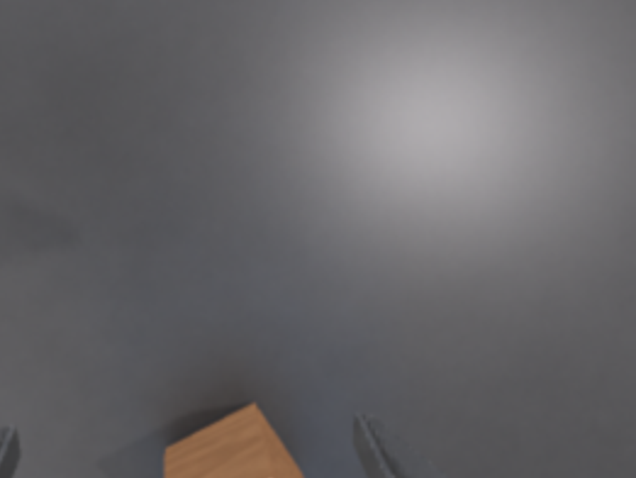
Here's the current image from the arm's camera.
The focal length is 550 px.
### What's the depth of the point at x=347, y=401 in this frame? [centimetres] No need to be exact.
27 cm.

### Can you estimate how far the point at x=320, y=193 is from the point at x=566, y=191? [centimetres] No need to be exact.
The distance is about 10 cm.

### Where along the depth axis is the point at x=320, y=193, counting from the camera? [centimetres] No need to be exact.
23 cm from the camera.

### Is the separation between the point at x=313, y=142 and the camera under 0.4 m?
Yes

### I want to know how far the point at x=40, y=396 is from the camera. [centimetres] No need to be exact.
Maybe 23 cm.

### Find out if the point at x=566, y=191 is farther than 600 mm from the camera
No

